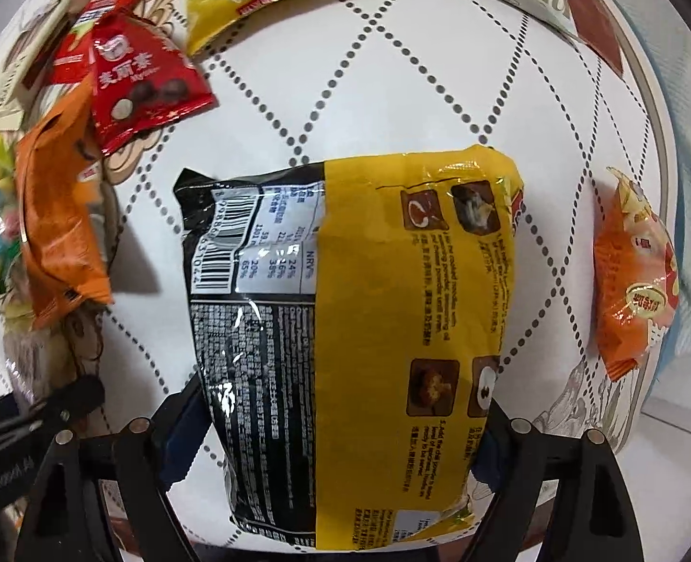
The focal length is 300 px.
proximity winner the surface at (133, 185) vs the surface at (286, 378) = The surface at (286, 378)
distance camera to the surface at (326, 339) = 6.8 cm
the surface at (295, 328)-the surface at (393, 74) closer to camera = The surface at (295, 328)
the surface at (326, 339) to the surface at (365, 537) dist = 6.5 cm
